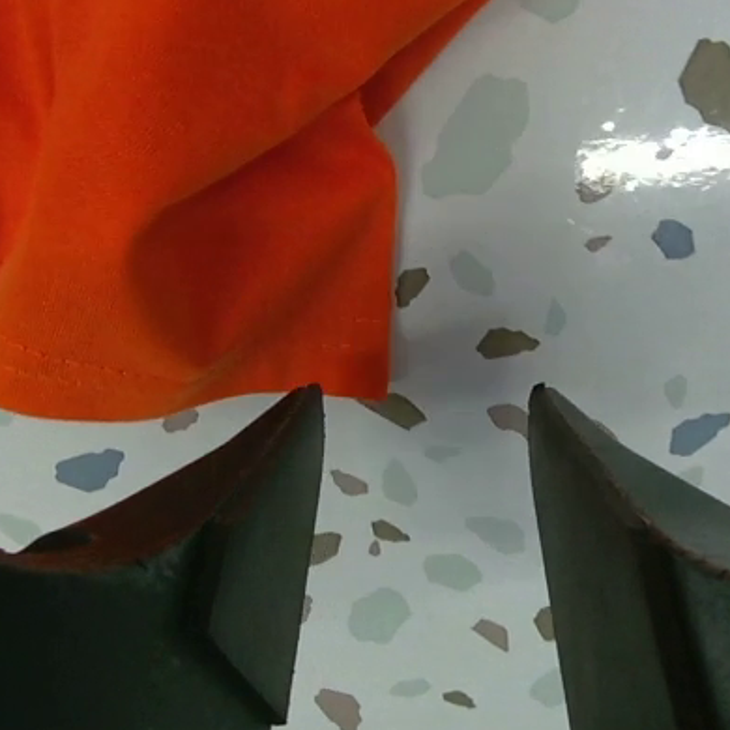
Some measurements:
Along the tool axis, the orange cloth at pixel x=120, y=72 sits beyond the tool tip by fifteen millimetres.
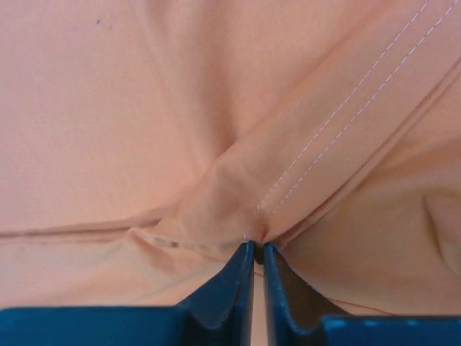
Along the tool axis, the orange cloth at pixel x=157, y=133 sits beyond the tool tip by forty-eight millimetres.
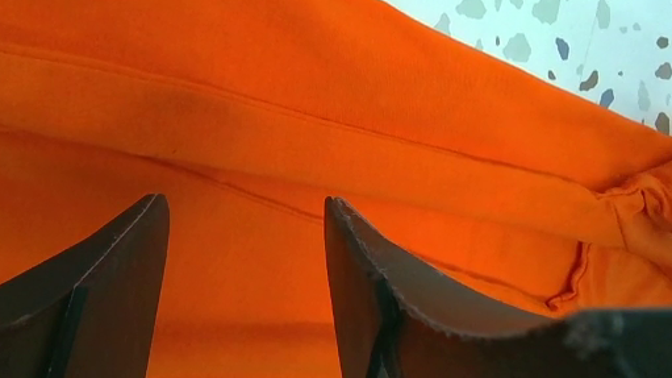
Along the tool axis, the orange cloth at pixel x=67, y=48 sits beyond the tool tip by fifty-six millimetres.
